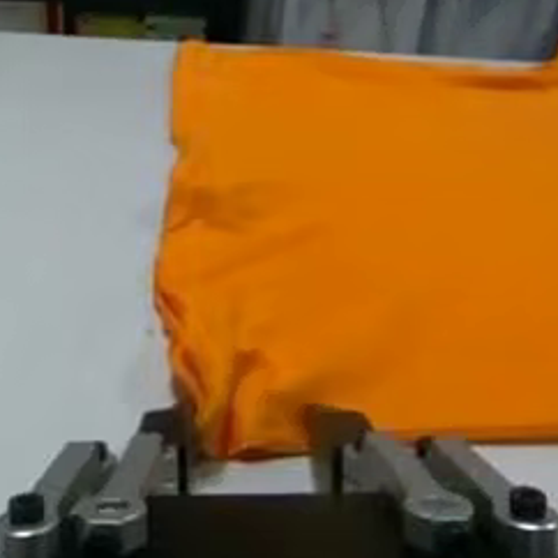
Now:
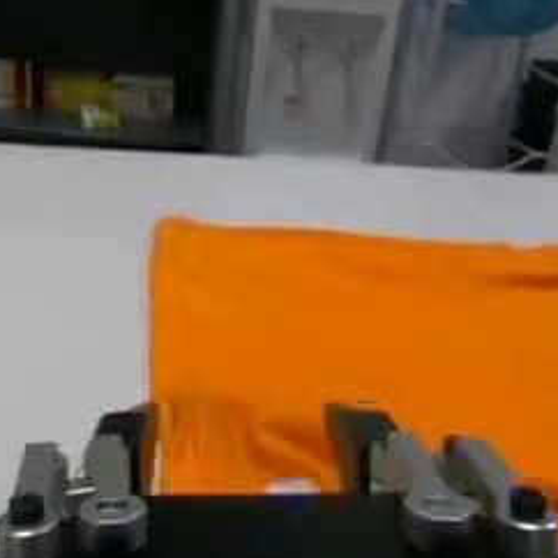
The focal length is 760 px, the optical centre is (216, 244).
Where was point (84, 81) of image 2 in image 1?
[115, 24]
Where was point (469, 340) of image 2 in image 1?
[504, 190]
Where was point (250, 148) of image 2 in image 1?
hidden
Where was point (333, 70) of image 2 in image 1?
[367, 5]
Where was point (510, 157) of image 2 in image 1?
hidden
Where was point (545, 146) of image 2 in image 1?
out of view
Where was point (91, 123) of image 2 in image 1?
hidden
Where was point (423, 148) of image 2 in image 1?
hidden
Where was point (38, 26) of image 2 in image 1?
out of view
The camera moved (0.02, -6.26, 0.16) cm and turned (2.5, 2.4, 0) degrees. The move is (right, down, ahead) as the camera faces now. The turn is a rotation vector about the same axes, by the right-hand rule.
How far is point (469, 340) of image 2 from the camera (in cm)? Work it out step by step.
Match in image 1: (504, 190)
Lens distortion: small
Without the rotation = (504, 190) rotated by (-2.5, -2.4, 0) degrees = (468, 224)
Disparity in y = 224 - 340 = -116 px
Pixels from centre = 224 - 244 = -20 px
Depth = (focal length · move down - pixels from centre · move ahead) / disparity = (760 · (-6.26) - (-20) · 0.16) / (-116) = (-4757.6 - (-3.2)) / (-116) = -4754.4 / (-116) = 41.0 cm
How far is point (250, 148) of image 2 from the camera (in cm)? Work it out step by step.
Match in image 1: hidden, so can't triangulate
Depth ≈ 165.5 cm
